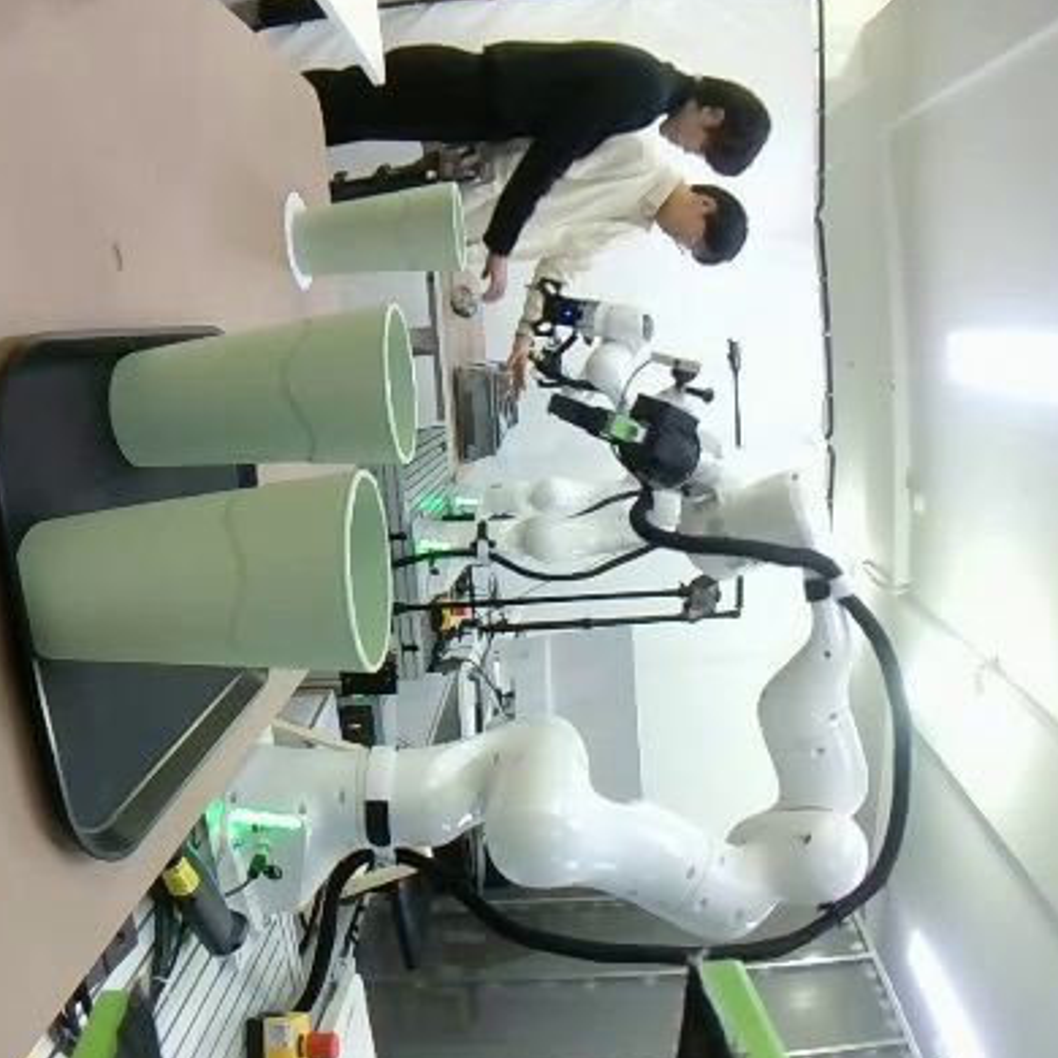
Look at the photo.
Is the cup narrow enough for gripper fingers that max out at 2 inches?
Answer:
no
The cup is the goal: which vertical direction on screen gets the tray @ (126, 733) there?
Answer:
up
